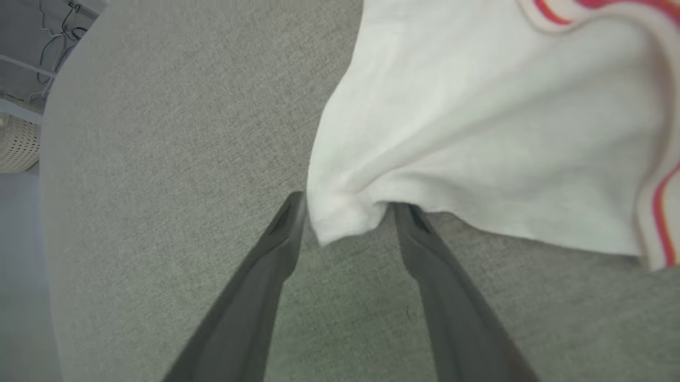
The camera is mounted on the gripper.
Input: How much more remote from the camera is the spot at pixel (175,320) than the garment located at (478,132)? Reply in plain English.
Output: The spot at pixel (175,320) is 4.2cm farther back.
Input: How much more remote from the camera is the spot at pixel (76,61) than the spot at pixel (303,197)? Reply in plain English.
Output: The spot at pixel (76,61) is 11.7cm farther back.
Input: How much more remote from the camera is the spot at pixel (127,119) than the spot at pixel (512,144)? Reply in plain English.
Output: The spot at pixel (127,119) is 8.2cm farther back.
Input: What is the depth value of the spot at pixel (120,141)? Reply in plain English.
Output: The spot at pixel (120,141) sits about 17.3cm away.
Input: Say the depth of the spot at pixel (156,169). Reply in plain English.
Output: 15.4cm, roughly.
Input: How far are the spot at pixel (512,144) and the garment located at (478,132) from each other? Reply in plain English.
Output: Roughly 1.2cm.
